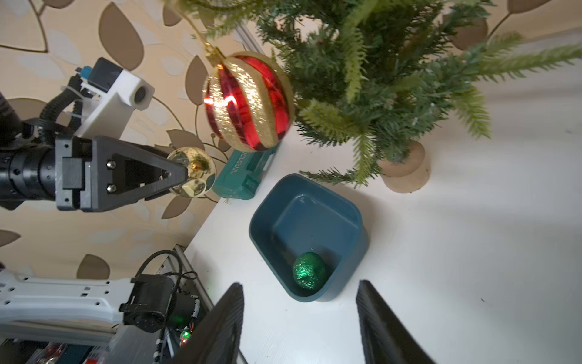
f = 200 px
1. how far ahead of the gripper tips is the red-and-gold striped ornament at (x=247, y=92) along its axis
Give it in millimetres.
99 mm
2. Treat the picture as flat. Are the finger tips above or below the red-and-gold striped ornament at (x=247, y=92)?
below
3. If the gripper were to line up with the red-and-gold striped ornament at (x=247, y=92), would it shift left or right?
left
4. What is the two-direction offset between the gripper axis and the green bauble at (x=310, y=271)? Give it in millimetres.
right 24 mm / down 181 mm
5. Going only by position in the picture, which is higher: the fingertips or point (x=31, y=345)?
the fingertips
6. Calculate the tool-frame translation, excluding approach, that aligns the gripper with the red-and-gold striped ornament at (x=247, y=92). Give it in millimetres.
left 36 mm / up 74 mm
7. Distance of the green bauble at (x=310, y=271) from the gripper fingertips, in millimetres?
248 mm
